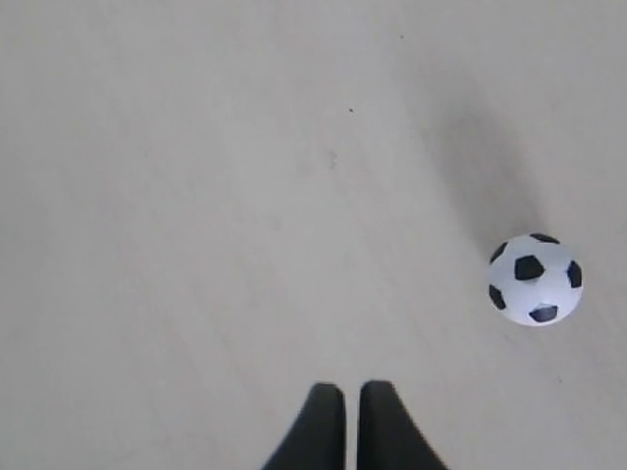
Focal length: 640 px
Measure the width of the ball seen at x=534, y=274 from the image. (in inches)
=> Close to 1.3 inches.
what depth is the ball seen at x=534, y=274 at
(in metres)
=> It's roughly 0.225 metres from the lens.
